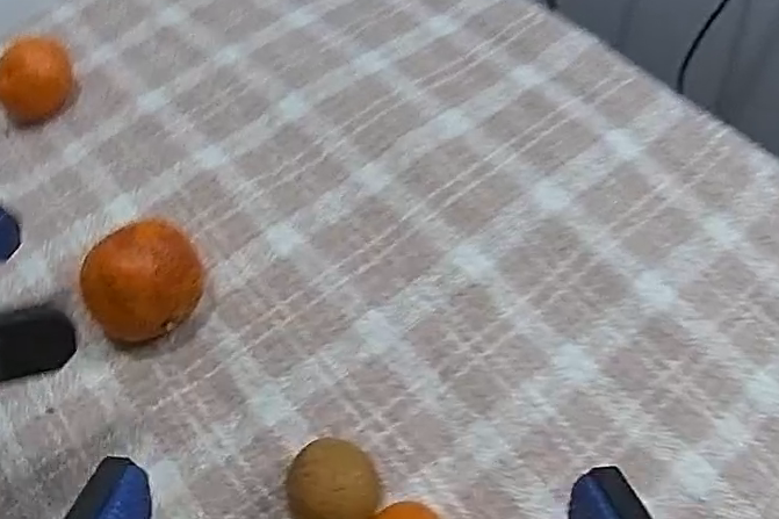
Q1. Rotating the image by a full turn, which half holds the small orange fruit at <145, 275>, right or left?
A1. left

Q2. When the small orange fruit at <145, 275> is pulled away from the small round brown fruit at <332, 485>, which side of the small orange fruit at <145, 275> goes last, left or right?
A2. right

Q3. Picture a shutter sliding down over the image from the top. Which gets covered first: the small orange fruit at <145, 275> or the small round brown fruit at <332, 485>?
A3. the small orange fruit

